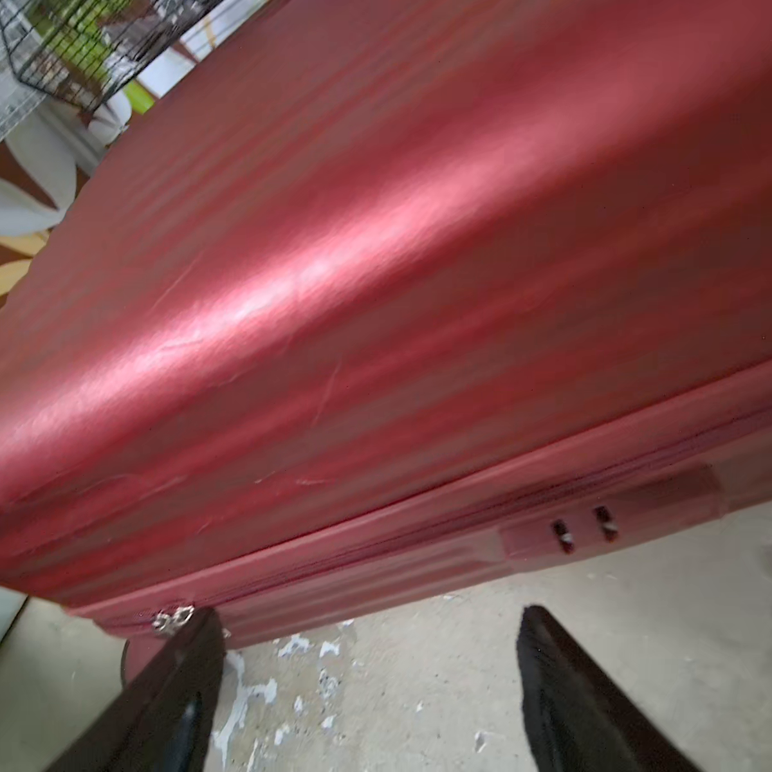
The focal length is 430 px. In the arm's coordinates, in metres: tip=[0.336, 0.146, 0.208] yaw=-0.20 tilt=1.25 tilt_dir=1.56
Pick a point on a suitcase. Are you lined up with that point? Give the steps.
Suitcase: pixel (479, 293)
Going straight down, the gripper lands at: (554, 731)
Offset right in the picture ≈ 0.043 m, after correcting for the viewing angle (in raw pixels, the point is left of the landing spot)
Offset up in the picture ≈ 0.060 m
Picture right, in the arm's axes = (cos(yaw), sin(yaw)) = (cos(-0.20), sin(-0.20)) = (0.980, -0.199)
Picture up, in the arm's axes = (-sin(yaw), cos(yaw)) = (0.199, 0.980)
Move = offset right × picture right + offset up × picture up = 0.043 × (0.980, -0.199) + 0.060 × (0.199, 0.980) = (0.054, 0.050) m
New position = tip + move = (0.336, 0.146) + (0.054, 0.050) = (0.390, 0.196) m
Length of the move = √(0.054² + 0.050²) = 0.074 m
Lined up (within 0.02 m)? 0.074 ≥ 0.02, so no
